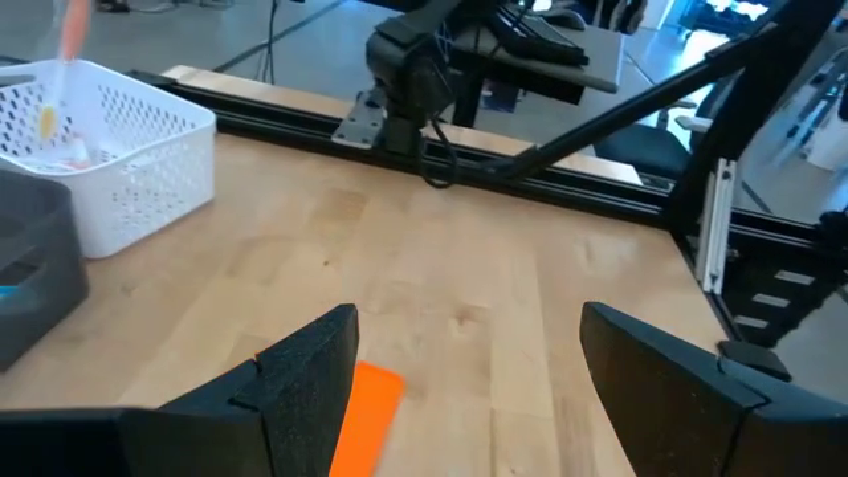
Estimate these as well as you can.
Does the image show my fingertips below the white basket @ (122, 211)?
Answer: Yes.
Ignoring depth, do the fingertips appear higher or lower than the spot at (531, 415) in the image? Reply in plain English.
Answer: In the image, the fingertips appear higher than the spot at (531, 415).
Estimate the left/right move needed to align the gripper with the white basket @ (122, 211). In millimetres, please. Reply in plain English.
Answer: To line the gripper up with the white basket @ (122, 211), it needs to move 248 mm left.
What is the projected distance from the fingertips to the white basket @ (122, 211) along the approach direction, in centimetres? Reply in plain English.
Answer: The approach depth from the fingertips to the white basket @ (122, 211) is about 22 cm.
